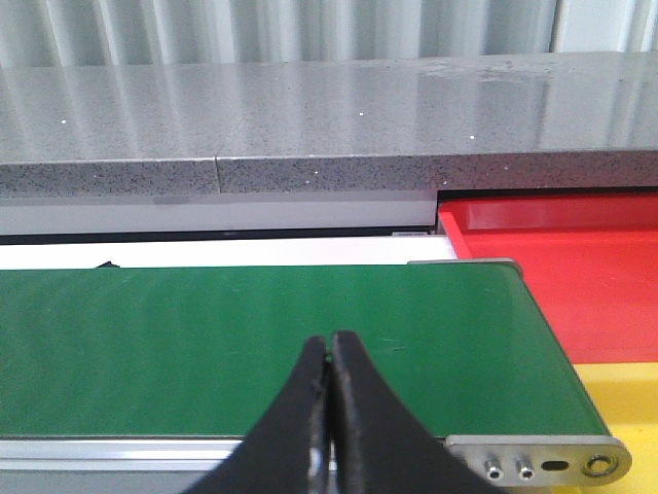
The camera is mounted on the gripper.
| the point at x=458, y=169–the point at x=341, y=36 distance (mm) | 574 |
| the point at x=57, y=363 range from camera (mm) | 280 |
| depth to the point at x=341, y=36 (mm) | 969 |
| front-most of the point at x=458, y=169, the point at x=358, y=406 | point at x=358, y=406 |
